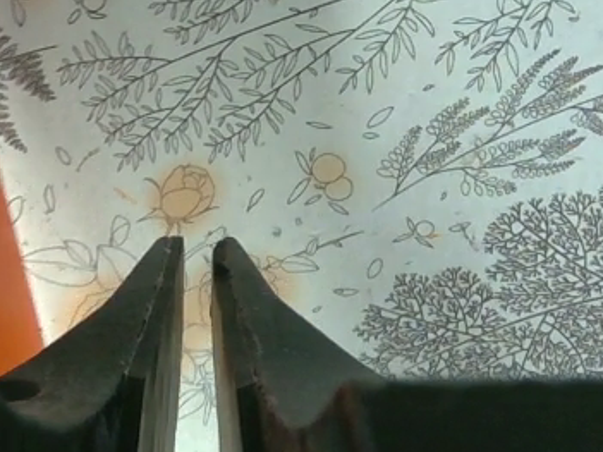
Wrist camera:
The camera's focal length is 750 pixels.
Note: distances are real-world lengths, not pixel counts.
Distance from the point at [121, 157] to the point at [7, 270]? about 1.9 inches
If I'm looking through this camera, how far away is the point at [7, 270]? about 8.5 inches
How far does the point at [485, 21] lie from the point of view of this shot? about 8.5 inches
